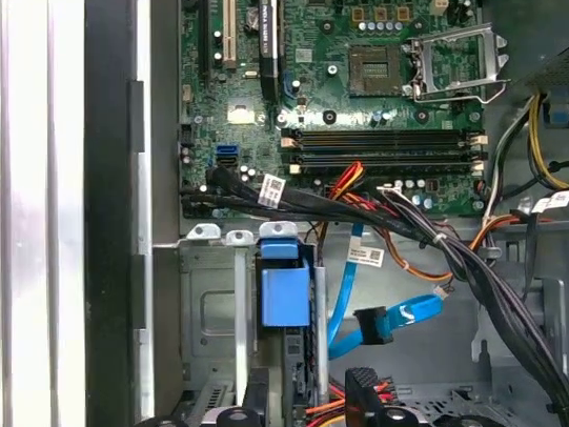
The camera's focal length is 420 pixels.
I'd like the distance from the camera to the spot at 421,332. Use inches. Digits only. 13.6
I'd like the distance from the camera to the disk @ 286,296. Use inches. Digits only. 7.5
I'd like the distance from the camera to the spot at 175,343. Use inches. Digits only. 12.4
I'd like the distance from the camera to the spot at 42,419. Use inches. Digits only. 13.3
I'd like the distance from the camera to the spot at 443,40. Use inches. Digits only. 13.4
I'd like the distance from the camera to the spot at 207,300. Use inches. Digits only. 13.4
